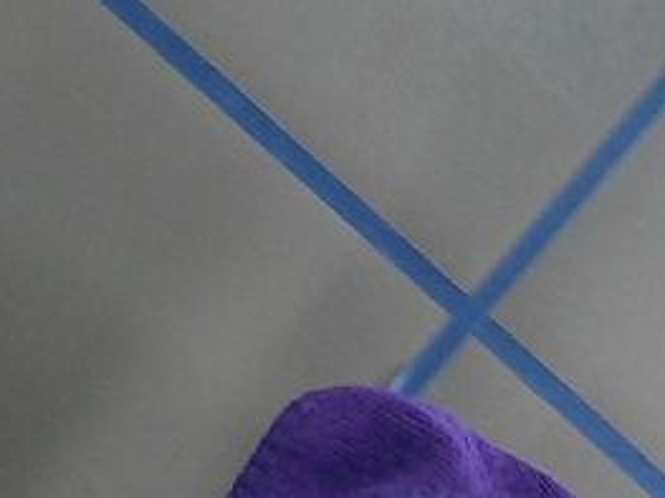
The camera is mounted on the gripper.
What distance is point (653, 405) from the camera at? ~44.5 centimetres
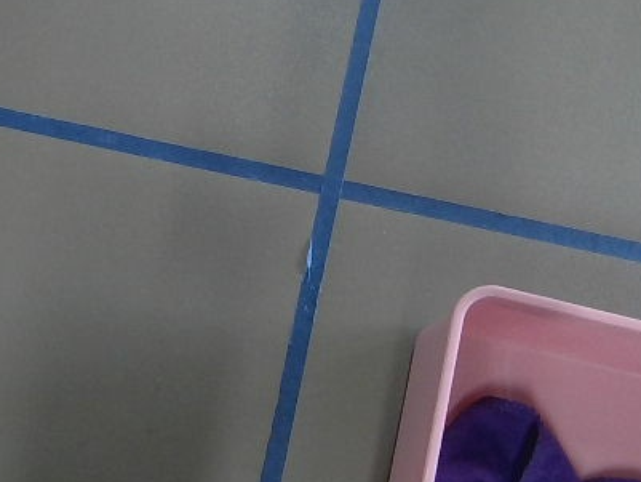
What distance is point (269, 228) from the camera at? ~38.0 centimetres
